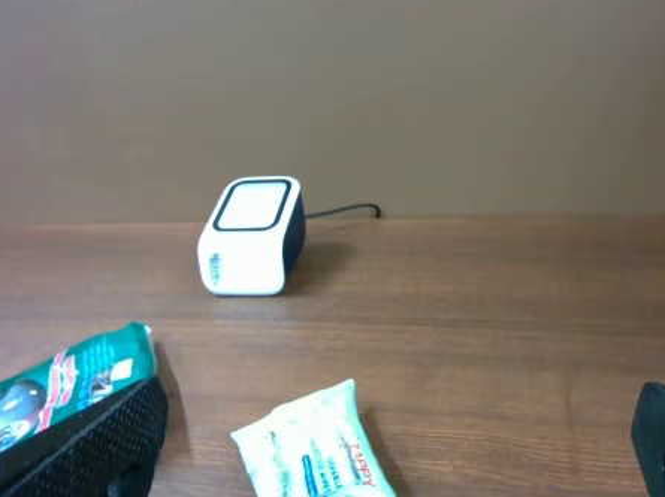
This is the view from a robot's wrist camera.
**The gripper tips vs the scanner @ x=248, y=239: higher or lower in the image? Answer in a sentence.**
The gripper tips are lower in the image.

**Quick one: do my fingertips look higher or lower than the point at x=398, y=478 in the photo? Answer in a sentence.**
The fingertips are higher in the photo.

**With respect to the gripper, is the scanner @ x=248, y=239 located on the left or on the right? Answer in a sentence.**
To center on the scanner @ x=248, y=239, the arm must translate left.

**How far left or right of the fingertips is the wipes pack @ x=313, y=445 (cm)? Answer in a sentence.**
To line the gripper up with the wipes pack @ x=313, y=445, it needs to move 5.1 centimetres left.

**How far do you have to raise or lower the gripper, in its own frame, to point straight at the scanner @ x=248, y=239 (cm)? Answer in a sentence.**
The gripper's vertical error to the scanner @ x=248, y=239, expressed in its own frame, is 13.9 centimetres down.

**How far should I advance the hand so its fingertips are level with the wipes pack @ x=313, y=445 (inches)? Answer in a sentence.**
Along the tool axis, the wipes pack @ x=313, y=445 sits beyond the tool tip by 5.1 inches.

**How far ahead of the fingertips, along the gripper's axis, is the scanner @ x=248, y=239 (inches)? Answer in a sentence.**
Along the gripper's pointing direction, the scanner @ x=248, y=239 lies ahead of the fingertips by 14.1 inches.

